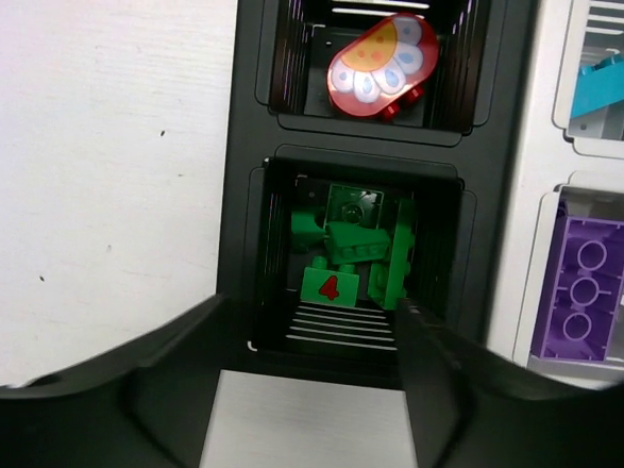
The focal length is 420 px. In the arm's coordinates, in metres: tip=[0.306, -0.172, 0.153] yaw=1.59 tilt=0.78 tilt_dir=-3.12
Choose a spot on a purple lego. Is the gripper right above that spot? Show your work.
Purple lego: at (590, 254)
Where the gripper would land: (317, 272)
Gap right in the image ≈ 0.119 m
Gap up in the image ≈ 0.016 m
Image right, in the arm's axes = (cos(yaw), sin(yaw)) = (cos(1.59), sin(1.59)) = (-0.019, 1.000)
Image up, in the arm's axes = (-sin(yaw), cos(yaw)) = (-1.000, -0.019)
Move = gap right × image right + gap up × image up = 0.119 × (-0.019, 1.000) + 0.016 × (-1.000, -0.019) = (-0.018, 0.119) m
New position = tip + move = (0.306, -0.172) + (-0.018, 0.119) = (0.288, -0.053) m
Distance to move = √((-0.018)² + 0.119²) = 0.120 m
Lined up (within 0.02 m)? 0.120 ≥ 0.02, so no
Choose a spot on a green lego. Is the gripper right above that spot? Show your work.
Green lego: at (325, 286)
Where the gripper would land: (317, 272)
Gap right in the image ≈ 0.004 m
Gap up in the image ≈ -0.008 m
Image right, in the arm's axes = (cos(yaw), sin(yaw)) = (cos(1.59), sin(1.59)) = (-0.019, 1.000)
Image up, in the arm's axes = (-sin(yaw), cos(yaw)) = (-1.000, -0.019)
Move = gap right × image right + gap up × image up = 0.004 × (-0.019, 1.000) + (-0.008) × (-1.000, -0.019) = (0.008, 0.004) m
New position = tip + move = (0.306, -0.172) + (0.008, 0.004) = (0.314, -0.168) m
Distance to move = √(0.008² + 0.004²) = 0.009 m
Lined up (within 0.02 m)? 0.009 < 0.02, so yes
